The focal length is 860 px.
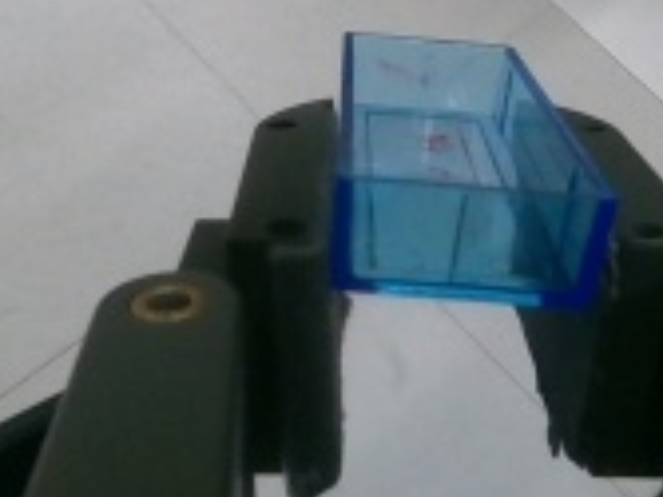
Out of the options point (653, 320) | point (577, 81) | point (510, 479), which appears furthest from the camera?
point (577, 81)

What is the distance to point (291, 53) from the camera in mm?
227

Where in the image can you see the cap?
(450,157)

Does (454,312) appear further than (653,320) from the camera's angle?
Yes

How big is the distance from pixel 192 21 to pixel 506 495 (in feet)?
0.460

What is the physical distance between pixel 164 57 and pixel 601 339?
15.9 centimetres

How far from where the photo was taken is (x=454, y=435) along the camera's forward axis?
187 millimetres

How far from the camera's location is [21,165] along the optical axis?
198 millimetres

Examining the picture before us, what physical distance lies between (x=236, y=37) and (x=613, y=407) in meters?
0.162

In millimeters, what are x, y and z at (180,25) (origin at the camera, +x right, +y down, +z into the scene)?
(-38, -57, 224)

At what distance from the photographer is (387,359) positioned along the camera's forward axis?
19.2cm

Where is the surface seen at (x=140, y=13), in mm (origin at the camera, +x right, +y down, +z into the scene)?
(-48, -60, 224)

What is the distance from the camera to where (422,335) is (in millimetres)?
196

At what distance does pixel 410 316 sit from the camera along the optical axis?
199 mm

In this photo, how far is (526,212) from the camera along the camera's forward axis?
8.9 cm

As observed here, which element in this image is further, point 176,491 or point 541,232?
point 541,232

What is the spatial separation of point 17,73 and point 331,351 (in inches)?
5.97

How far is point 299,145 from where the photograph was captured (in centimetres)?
10.4
